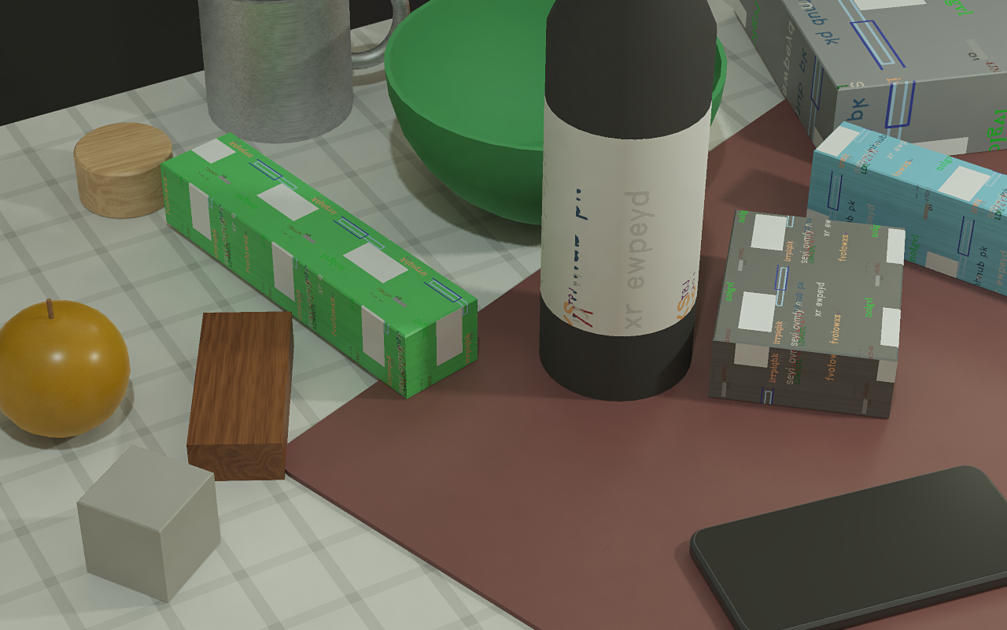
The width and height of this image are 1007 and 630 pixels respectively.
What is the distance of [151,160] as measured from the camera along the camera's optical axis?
115.3 centimetres

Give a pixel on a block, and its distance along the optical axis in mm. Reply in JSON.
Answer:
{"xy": [149, 522], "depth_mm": 909}

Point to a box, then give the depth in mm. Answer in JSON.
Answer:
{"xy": [322, 264], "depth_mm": 1059}

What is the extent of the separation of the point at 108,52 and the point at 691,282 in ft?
1.948

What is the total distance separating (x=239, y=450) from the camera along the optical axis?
0.983 m

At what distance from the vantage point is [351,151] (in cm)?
121.5

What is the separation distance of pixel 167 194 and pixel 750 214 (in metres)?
0.308

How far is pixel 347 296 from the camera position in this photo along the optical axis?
1039 mm

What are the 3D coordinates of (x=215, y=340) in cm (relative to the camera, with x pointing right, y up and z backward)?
(-13.9, -1.2, -104.1)

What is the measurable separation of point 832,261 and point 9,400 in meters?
0.405

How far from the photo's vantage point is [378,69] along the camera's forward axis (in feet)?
4.220

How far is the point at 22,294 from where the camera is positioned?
1106 mm

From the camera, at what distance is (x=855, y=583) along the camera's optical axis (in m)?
0.928

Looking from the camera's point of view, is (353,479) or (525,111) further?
(525,111)

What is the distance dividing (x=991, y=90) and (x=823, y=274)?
20.0 centimetres

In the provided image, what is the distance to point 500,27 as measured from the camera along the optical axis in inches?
47.86

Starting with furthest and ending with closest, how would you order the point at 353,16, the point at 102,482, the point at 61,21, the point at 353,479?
the point at 353,16 → the point at 61,21 → the point at 353,479 → the point at 102,482

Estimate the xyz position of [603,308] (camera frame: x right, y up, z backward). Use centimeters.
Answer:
(4.7, 0.3, -100.4)

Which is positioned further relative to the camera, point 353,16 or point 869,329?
point 353,16
